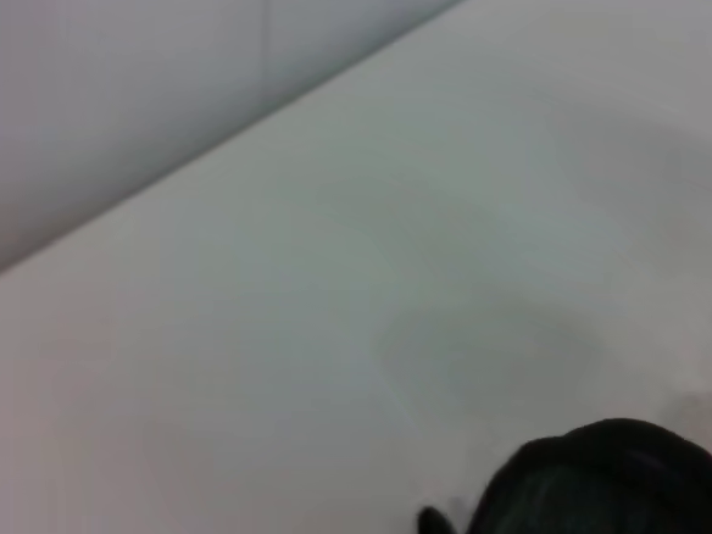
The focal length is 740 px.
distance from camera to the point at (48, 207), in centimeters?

38.0 cm.

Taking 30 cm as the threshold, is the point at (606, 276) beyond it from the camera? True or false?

True.

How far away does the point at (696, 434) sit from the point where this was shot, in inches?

12.5 in.

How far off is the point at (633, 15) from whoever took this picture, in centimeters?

58.5 cm.

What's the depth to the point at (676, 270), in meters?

0.387 m.

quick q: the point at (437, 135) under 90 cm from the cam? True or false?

True.

